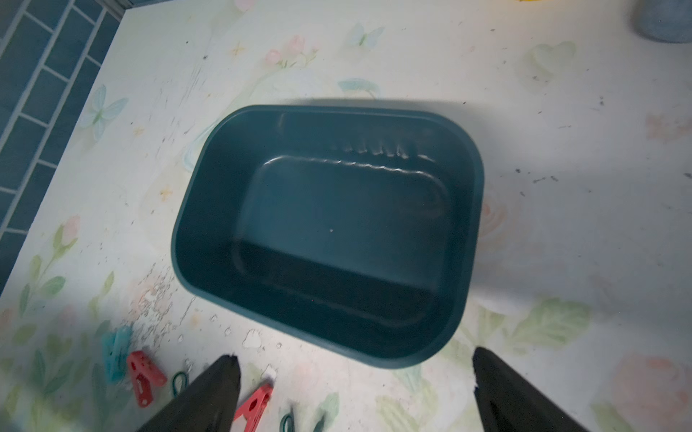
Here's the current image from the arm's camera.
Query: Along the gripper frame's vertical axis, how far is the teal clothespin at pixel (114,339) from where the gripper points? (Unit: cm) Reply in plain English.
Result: In gripper coordinates, the vertical correction needed to align with the teal clothespin at pixel (114,339) is 16.2 cm down.
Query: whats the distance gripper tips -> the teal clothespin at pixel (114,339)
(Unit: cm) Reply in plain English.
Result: The teal clothespin at pixel (114,339) lies roughly 35.9 cm from the fingertips.
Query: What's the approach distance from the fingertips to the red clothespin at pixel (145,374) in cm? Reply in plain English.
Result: The remaining forward travel before the fingers are even with the red clothespin at pixel (145,374) is 10.3 cm.
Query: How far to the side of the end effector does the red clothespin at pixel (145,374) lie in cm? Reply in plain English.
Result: I need to move sideways to line up with the red clothespin at pixel (145,374), and the move is 22.3 cm to the left.
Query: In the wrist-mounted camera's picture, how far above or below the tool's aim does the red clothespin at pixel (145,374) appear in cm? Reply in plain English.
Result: For the arm to point straight at the red clothespin at pixel (145,374), its up/down shift in the gripper's own frame is 16.6 cm down.
